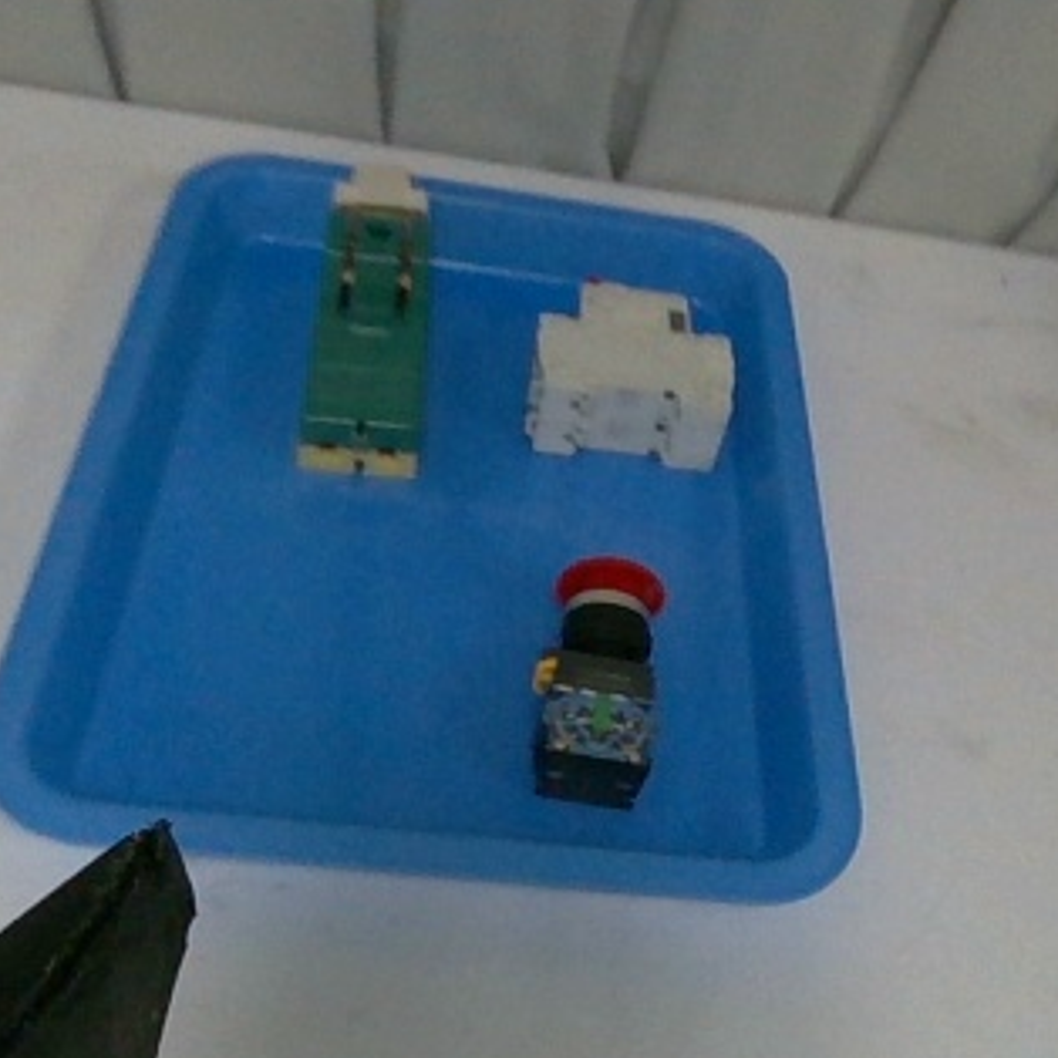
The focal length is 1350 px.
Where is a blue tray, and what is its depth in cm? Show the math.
Location: (190, 712)
Opposite edges: (67, 487), (828, 563)
Size in the image = √((828 − 67)² + (563 − 487)²) = 765 px
Real size ≈ 25.3 cm
Distance = focal length × real size / size in the image = 1350 × 25.3 / 765 = 44.6 cm
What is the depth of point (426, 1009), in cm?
37.9
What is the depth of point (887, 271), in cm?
65.6
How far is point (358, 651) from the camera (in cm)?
44.8
